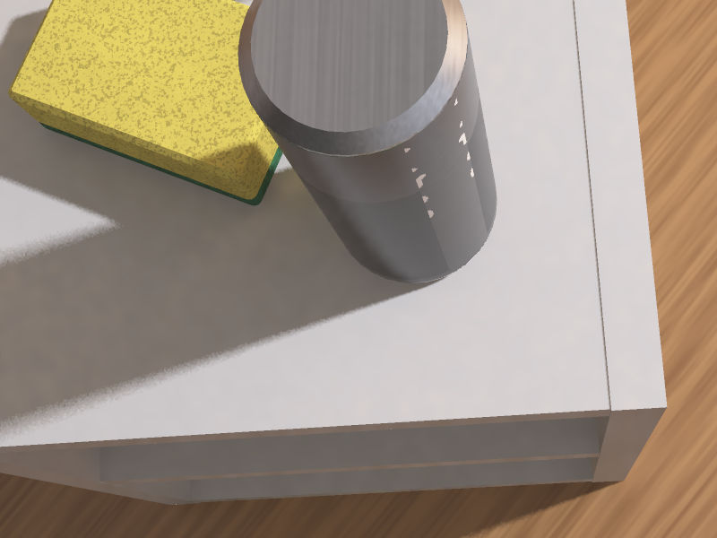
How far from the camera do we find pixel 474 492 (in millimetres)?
677

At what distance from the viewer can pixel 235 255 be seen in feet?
1.37

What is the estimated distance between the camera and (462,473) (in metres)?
0.66

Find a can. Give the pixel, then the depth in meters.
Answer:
[378,125], 0.276 meters

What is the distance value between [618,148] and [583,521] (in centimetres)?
31.4

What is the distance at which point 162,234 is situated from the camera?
16.64 inches

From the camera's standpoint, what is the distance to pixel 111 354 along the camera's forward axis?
416 millimetres

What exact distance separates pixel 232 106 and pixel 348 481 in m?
0.32

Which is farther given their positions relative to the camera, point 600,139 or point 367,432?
point 367,432

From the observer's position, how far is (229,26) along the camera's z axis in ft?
1.32

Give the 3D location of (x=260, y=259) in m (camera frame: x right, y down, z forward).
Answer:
(-0.032, -0.003, 0.415)

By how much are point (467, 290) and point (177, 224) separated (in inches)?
3.95

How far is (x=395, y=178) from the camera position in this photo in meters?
0.30

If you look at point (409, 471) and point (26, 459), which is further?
point (409, 471)

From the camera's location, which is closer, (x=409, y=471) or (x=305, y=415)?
(x=305, y=415)

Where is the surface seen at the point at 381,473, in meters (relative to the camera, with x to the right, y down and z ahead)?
(0.012, 0.109, 0.671)

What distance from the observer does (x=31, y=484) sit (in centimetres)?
71.7

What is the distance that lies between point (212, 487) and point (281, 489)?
38 mm
